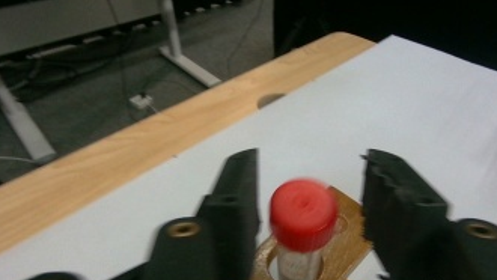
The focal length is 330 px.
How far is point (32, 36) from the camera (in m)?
1.263
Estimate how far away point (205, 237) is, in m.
0.068
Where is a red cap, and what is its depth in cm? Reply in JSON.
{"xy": [301, 199], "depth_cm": 8.2}
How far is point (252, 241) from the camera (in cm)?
8.8
